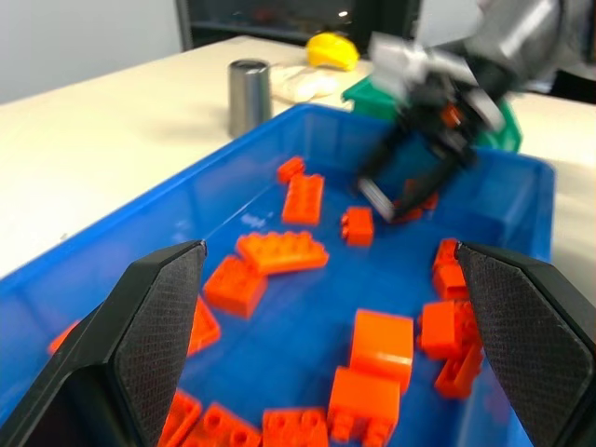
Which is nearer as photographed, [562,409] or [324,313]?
[562,409]

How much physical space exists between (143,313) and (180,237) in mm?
206

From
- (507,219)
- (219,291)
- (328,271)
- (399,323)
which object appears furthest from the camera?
(507,219)

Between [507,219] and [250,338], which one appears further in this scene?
[507,219]

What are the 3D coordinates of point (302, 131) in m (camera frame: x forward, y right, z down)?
(0.377, 0.005, -0.096)

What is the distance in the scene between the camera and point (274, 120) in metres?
0.34

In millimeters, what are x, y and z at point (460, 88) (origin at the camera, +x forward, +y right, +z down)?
(242, 108, -91)

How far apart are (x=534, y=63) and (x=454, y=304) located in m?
0.18

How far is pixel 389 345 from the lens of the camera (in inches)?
7.28

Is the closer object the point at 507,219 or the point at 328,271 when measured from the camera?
the point at 328,271

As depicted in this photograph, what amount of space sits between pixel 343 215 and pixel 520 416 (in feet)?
0.76

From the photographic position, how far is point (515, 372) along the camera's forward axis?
74mm

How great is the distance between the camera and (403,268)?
0.27 meters

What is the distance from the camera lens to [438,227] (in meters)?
0.30

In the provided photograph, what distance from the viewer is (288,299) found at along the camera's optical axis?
245mm

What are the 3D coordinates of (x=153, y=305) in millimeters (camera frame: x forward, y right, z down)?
(68, -27, 15)

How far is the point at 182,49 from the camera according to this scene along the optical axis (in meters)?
0.94

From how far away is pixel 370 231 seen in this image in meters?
0.28

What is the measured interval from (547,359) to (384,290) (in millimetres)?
189

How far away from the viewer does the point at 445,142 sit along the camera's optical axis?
0.25m

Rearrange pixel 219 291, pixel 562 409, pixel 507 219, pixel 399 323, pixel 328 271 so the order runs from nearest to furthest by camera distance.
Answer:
pixel 562 409 < pixel 399 323 < pixel 219 291 < pixel 328 271 < pixel 507 219

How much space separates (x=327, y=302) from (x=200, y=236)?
11.0 centimetres

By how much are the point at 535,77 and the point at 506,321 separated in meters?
0.26
